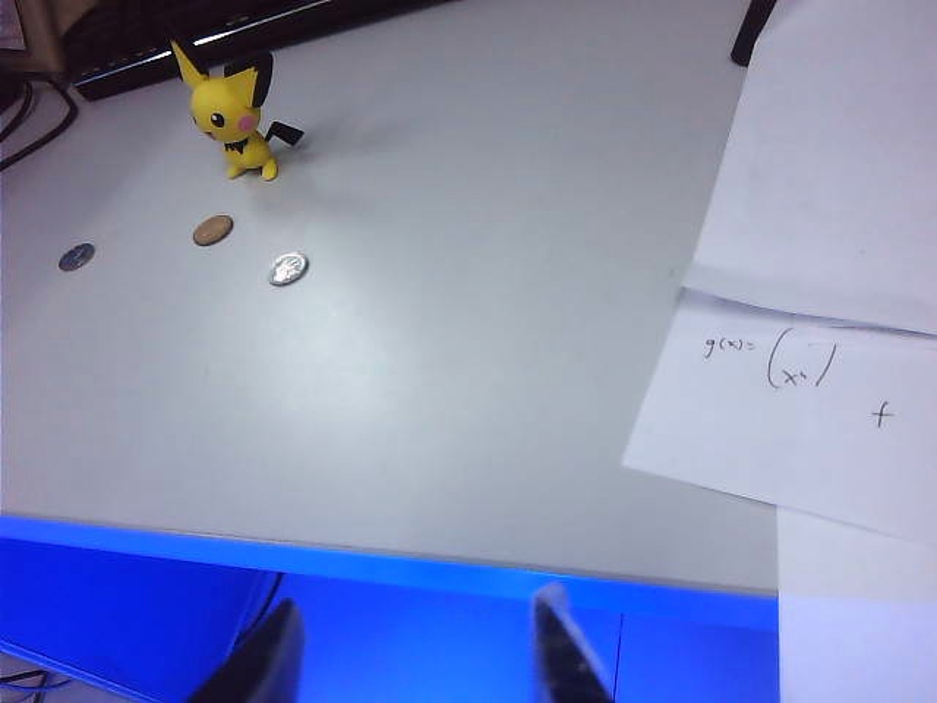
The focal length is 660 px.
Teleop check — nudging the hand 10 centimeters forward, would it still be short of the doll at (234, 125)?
yes
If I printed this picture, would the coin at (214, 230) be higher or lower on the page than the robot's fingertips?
higher
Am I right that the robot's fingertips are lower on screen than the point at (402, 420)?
yes
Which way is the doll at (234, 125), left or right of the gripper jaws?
left
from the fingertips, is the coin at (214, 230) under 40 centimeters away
yes
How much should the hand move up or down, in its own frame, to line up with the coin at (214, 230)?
3.8 centimeters down
